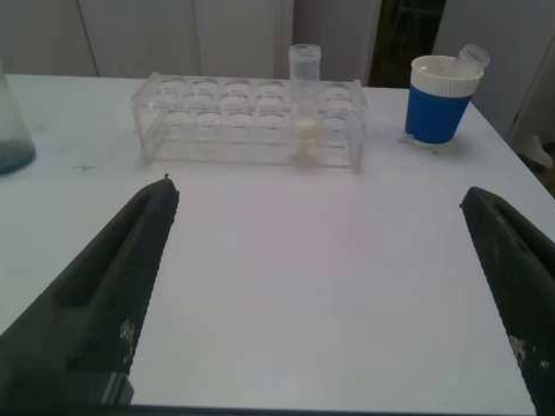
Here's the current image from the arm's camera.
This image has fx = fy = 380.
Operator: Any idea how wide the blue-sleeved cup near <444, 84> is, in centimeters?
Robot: 6.4 centimeters
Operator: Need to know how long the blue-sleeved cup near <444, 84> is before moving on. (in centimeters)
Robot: 10.2 centimeters
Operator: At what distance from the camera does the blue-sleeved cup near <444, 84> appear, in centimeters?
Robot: 39.9 centimeters
